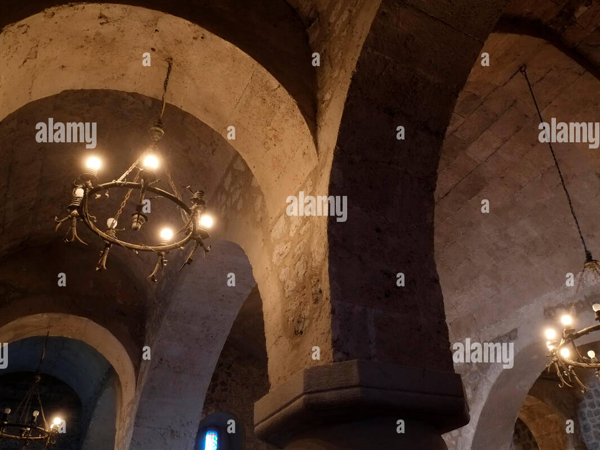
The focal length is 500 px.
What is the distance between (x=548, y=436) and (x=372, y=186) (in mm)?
9630

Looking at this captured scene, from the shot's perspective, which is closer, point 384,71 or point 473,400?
point 384,71

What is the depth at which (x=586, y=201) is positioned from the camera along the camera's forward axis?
525 centimetres

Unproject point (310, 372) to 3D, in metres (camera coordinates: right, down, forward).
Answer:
(0.04, 0.59, 2.00)

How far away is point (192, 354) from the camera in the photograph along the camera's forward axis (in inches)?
230

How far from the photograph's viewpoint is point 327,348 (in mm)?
2065

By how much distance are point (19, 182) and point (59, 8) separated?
11.1 ft

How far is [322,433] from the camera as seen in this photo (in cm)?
199

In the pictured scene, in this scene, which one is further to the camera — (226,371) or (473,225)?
(226,371)

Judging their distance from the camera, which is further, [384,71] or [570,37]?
[570,37]

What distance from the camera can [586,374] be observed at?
9.63m

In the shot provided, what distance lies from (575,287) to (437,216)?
5.83 feet

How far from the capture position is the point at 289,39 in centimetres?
326

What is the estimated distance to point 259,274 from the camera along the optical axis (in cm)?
347

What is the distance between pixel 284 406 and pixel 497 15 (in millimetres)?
2264

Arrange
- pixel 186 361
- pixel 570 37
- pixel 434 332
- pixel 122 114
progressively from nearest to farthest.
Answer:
pixel 434 332
pixel 570 37
pixel 122 114
pixel 186 361

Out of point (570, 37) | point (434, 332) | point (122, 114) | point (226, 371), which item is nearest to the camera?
point (434, 332)

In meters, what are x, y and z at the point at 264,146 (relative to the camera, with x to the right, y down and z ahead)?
(-0.23, -0.50, 3.22)

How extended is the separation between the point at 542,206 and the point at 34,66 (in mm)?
4994

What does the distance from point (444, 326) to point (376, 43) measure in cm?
143

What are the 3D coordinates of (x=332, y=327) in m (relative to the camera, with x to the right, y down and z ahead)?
(0.13, 0.43, 2.08)

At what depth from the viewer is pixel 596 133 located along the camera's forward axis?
161 inches

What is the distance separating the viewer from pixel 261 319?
31.2 feet
